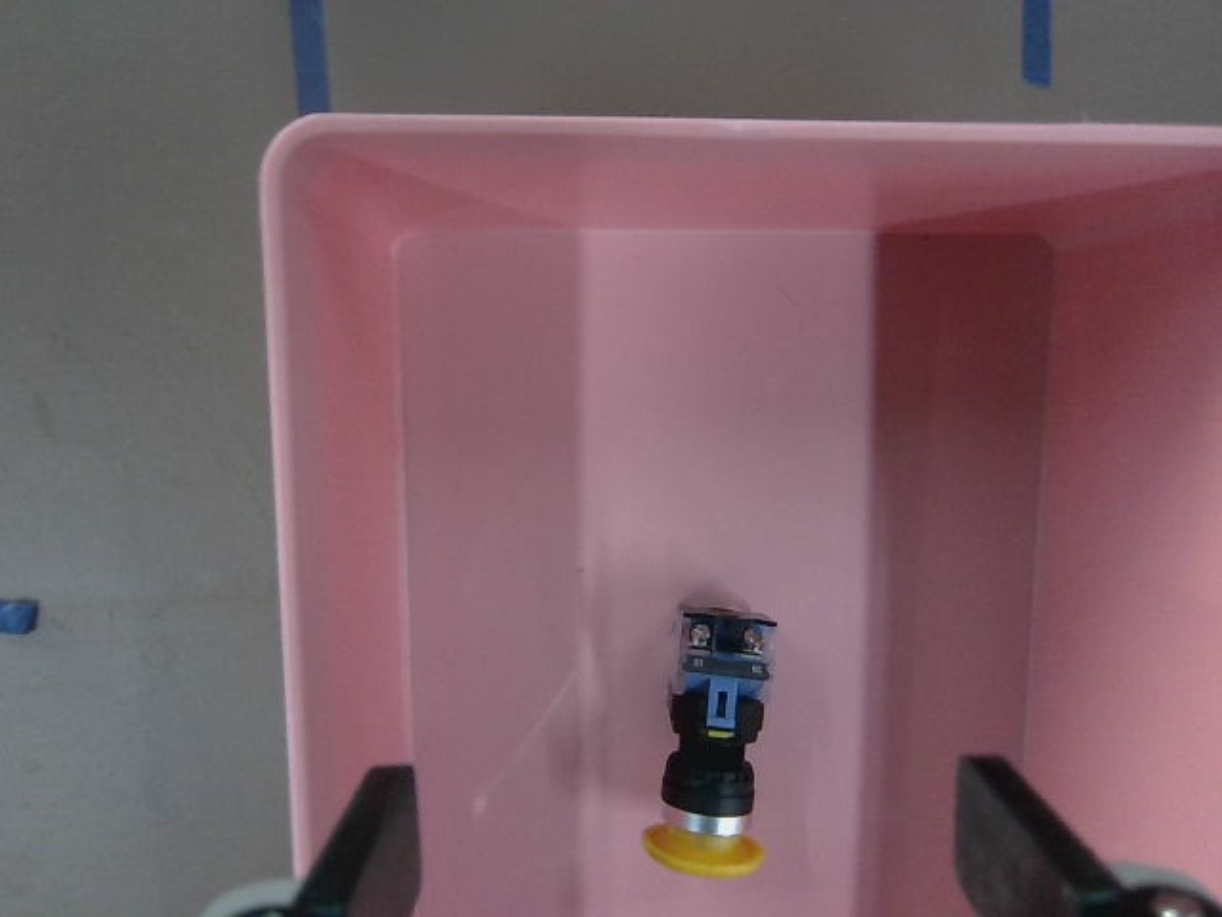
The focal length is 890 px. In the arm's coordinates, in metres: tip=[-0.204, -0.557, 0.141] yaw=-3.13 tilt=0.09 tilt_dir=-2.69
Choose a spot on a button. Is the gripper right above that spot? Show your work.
Button: at (711, 755)
Where the gripper would land: (619, 607)
Gap right in the picture: about 0.025 m
Gap up in the picture: about -0.037 m
Picture right, in the arm's axes = (cos(yaw), sin(yaw)) = (cos(-3.13), sin(-3.13)) = (-1.000, -0.012)
Picture up, in the arm's axes = (-sin(yaw), cos(yaw)) = (0.012, -1.000)
Move = gap right * picture right + gap up * picture up = 0.025 * (-1.000, -0.012) + (-0.037) * (0.012, -1.000) = (-0.025, 0.037) m
Goal = tip + move = (-0.204, -0.557) + (-0.025, 0.037) = (-0.229, -0.520) m
Distance to move = sqrt((-0.025)^2 + 0.037^2) = 0.045 m
Lined up (within 0.02 m)? 0.045 >= 0.02, so no
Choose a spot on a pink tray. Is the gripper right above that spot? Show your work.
Pink tray: at (289, 497)
Where the gripper would land: (619, 607)
Gap right in the picture: about -0.078 m
Gap up in the picture: about 0.050 m
Picture right, in the arm's axes = (cos(yaw), sin(yaw)) = (cos(-3.13), sin(-3.13)) = (-1.000, -0.012)
Picture up, in the arm's axes = (-sin(yaw), cos(yaw)) = (0.012, -1.000)
Move = gap right * picture right + gap up * picture up = -0.078 * (-1.000, -0.012) + 0.050 * (0.012, -1.000) = (0.079, -0.049) m
Goal = tip + move = (-0.204, -0.557) + (0.079, -0.049) = (-0.125, -0.606) m
Distance to move = sqrt(0.079^2 + (-0.049)^2) = 0.093 m
Lined up (within 0.02 m)? 0.093 >= 0.02, so no
